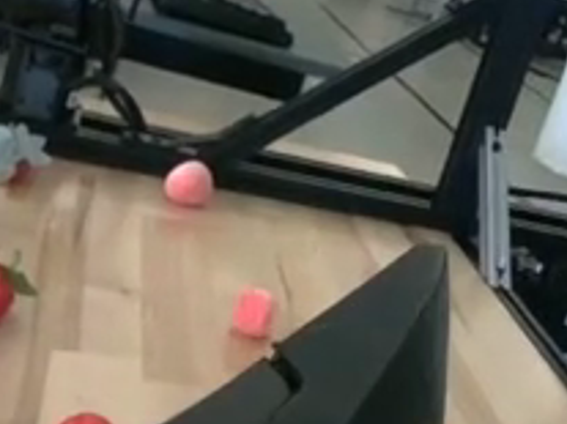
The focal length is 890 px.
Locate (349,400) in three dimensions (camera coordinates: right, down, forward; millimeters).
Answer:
(5, 14, 69)

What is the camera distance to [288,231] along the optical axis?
72.2 cm

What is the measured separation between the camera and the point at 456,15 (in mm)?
745

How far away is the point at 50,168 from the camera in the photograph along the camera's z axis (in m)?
0.72

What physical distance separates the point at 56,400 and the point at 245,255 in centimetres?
22.1

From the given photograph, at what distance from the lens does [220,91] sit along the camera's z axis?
101.2 cm

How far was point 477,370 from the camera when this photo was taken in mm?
597

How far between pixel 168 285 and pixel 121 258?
0.132 feet

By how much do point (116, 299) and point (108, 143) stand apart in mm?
214

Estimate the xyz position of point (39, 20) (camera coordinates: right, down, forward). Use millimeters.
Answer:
(-167, -137, 675)

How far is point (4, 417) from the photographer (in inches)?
17.40

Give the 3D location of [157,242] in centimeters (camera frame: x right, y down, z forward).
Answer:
(-8.0, 1.9, 64.4)

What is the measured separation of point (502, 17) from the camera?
739 mm

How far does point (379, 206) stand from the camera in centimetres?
80.8

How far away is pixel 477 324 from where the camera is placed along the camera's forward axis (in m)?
0.67
